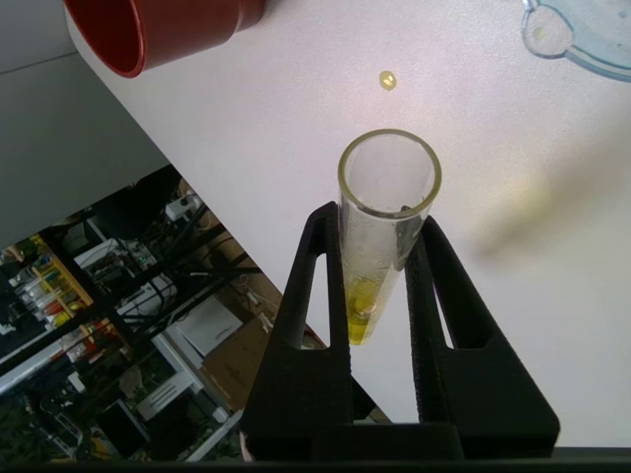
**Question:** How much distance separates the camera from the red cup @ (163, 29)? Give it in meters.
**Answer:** 0.217 meters.

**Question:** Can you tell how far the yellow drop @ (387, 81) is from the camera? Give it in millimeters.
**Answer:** 234 millimeters.

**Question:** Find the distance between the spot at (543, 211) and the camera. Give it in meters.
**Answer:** 0.209 meters.

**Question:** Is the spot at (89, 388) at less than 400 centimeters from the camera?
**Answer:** Yes.

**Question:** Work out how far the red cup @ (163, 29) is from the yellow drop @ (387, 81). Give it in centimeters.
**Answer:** 12.0 centimeters.

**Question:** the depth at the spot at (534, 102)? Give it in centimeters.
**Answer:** 18.6 centimeters.

